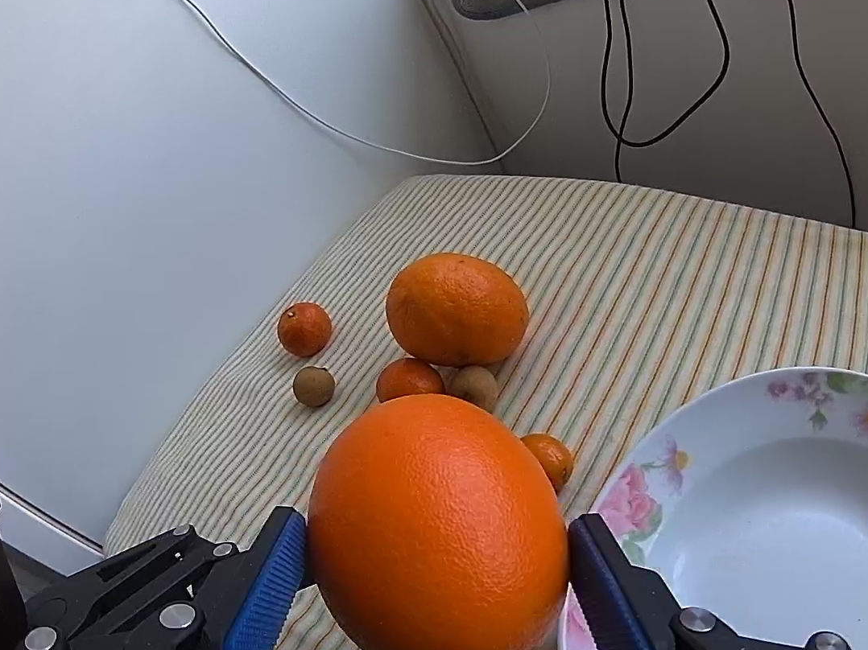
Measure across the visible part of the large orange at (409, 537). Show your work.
Physical size ≈ 5.8 cm
Endpoints: (308, 549), (561, 520)
Apparent size = √((561 - 308)² + (549 - 520)²) = 255 px
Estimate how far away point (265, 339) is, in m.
0.402
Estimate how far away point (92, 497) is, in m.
0.349
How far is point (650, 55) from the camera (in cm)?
31.1
